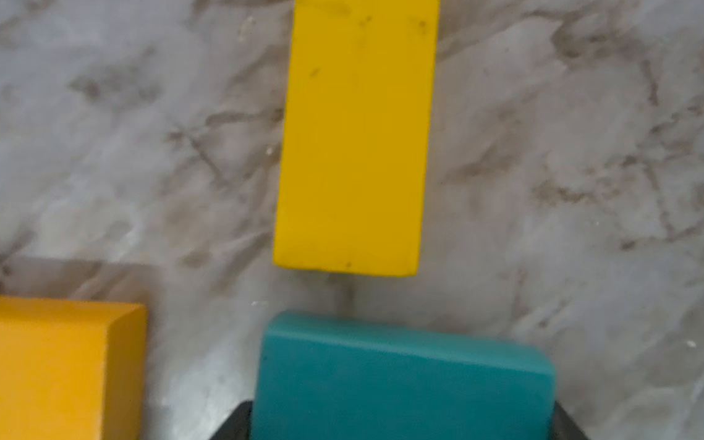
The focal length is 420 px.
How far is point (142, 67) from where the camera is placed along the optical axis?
102 mm

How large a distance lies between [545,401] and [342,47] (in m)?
0.078

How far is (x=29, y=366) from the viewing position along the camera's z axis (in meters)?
0.093

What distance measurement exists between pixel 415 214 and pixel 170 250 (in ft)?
0.193

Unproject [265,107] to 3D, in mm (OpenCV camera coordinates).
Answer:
(-20, -25, 100)

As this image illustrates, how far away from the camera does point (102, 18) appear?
10.1cm

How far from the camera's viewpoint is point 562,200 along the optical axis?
0.316 feet

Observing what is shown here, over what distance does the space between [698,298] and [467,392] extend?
6.5 cm

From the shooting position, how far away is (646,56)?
0.302ft

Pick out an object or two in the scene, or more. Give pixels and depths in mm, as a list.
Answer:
- teal block [400,395]: 84 mm
- yellow block [366,41]: 84 mm

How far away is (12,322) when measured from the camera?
0.092 metres

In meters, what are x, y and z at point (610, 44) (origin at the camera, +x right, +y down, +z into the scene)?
(0.063, -0.040, 0.092)

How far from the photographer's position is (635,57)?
0.303 ft

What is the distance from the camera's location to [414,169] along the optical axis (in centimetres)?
8.5

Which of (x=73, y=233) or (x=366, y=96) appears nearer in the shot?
(x=366, y=96)
